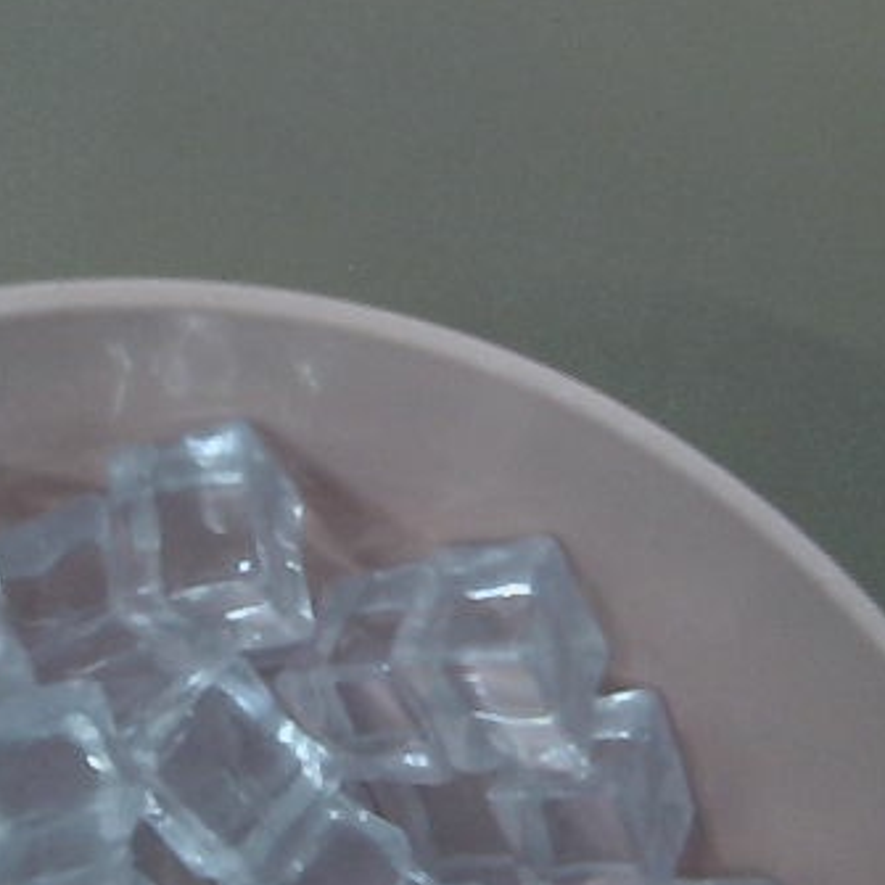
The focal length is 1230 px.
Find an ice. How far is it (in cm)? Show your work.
Location: (204, 508)
Opposite edges: (196, 432), (215, 632)
Apparent size = √((215 - 196)² + (632 - 432)²) = 201 px
Actual size ≈ 2.8 cm
Distance from the camera = focal length × actual size / apparent size = 1230 × 2.8 / 201 = 17.1 cm
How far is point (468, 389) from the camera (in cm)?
14.6
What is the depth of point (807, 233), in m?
0.28
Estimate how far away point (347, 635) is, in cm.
17.0
